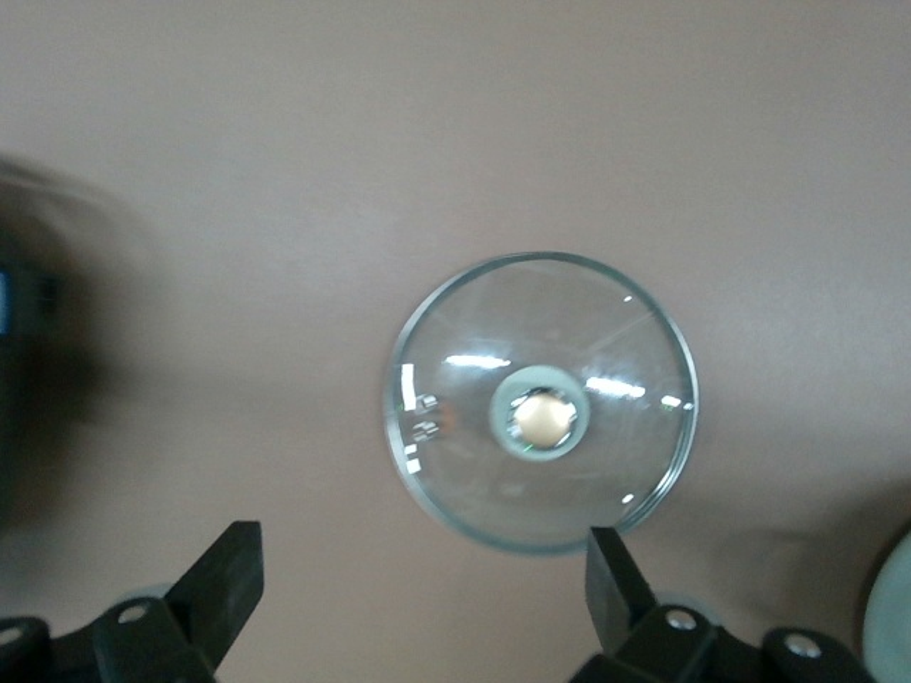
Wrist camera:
offset to the lid, gripper frame (cm): right 7, up 1 and forward 22
